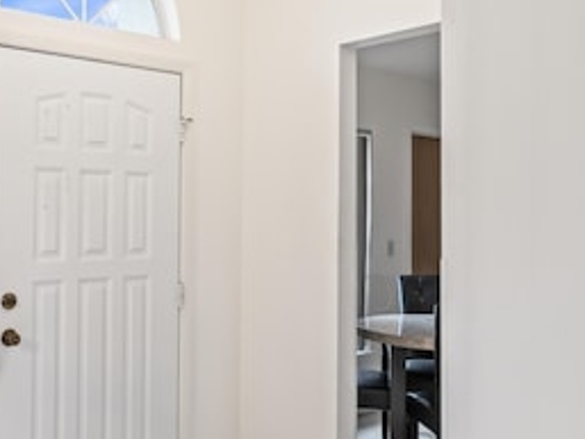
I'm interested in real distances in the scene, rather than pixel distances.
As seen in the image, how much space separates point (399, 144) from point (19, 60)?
3825 millimetres

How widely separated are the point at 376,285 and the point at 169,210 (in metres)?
2.98

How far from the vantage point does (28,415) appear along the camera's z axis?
8.51 ft

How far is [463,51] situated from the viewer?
1256 mm

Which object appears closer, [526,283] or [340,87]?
[526,283]

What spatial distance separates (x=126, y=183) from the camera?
2.90 m

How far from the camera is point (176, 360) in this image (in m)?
3.12

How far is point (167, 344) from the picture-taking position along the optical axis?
3085 mm

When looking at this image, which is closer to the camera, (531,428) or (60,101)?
(531,428)

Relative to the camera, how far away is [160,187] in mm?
3036

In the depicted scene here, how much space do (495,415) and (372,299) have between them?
4552 mm

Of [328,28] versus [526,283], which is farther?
[328,28]

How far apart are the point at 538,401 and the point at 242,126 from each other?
7.92 feet

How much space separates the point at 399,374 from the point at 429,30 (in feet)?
5.58

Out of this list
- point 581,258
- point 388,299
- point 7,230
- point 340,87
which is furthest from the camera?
point 388,299

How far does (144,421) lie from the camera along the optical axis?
9.83 feet

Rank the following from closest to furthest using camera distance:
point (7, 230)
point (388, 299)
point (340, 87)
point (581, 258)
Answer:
point (581, 258) < point (7, 230) < point (340, 87) < point (388, 299)

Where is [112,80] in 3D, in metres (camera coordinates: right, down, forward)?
(-0.75, -0.58, 2.83)

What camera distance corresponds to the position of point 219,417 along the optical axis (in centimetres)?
331

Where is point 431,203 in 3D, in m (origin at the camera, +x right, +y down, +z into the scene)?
(1.11, -0.14, 6.21)

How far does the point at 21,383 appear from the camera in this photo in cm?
258

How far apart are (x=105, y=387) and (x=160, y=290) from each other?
1.57 feet

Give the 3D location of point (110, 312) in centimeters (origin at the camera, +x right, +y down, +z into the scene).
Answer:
(-77, 39, 287)
